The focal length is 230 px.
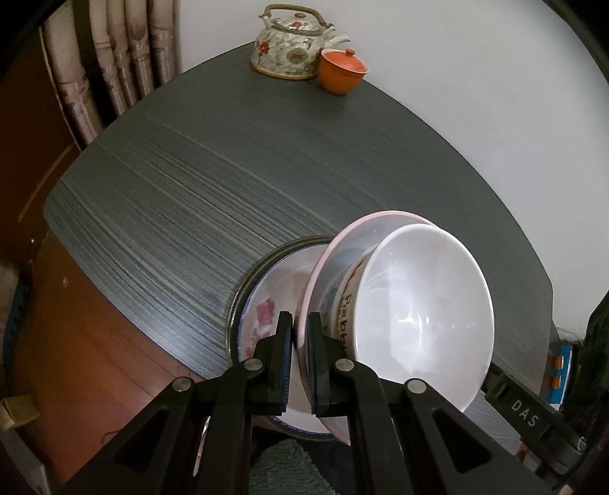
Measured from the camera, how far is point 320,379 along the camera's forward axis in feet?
0.237

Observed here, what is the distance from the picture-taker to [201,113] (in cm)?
24.7

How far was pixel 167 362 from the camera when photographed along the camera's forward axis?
2.072 feet

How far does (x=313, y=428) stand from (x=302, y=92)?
0.448 m

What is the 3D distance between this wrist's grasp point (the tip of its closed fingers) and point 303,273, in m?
0.073

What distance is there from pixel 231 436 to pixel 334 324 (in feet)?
0.236

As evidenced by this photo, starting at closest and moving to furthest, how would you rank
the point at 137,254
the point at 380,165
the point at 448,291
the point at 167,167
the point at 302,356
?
the point at 302,356
the point at 448,291
the point at 137,254
the point at 167,167
the point at 380,165

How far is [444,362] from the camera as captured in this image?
0.445 feet

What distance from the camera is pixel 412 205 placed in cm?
29.4

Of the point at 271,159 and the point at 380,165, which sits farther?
the point at 380,165

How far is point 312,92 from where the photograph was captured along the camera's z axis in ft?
1.110

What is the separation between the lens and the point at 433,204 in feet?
1.030

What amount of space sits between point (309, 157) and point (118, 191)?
0.219 metres

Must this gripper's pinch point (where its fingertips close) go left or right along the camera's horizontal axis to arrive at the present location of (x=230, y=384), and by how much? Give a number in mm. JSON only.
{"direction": "left", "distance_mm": 23}

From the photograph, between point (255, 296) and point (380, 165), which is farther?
point (380, 165)

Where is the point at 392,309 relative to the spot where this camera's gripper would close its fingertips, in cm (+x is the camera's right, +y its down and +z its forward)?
(6.3, 0.2, 2.4)

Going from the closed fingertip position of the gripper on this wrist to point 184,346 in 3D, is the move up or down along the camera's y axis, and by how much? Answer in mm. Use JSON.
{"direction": "down", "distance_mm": 36}

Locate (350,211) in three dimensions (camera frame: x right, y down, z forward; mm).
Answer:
(52, -49, 251)

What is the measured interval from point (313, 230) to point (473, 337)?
17.0cm

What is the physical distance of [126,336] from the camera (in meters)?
0.616

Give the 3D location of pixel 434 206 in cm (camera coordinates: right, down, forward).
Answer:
(20.0, -7.6, 31.3)

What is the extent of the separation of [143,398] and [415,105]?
1.149m

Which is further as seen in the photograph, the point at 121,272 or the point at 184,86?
the point at 184,86

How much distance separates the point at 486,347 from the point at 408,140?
0.383 meters

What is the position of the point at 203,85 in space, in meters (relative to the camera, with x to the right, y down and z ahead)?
(-0.156, -0.269, 0.273)

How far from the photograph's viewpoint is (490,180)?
1.392 ft

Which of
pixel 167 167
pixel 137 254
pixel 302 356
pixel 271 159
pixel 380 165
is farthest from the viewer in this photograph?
pixel 380 165
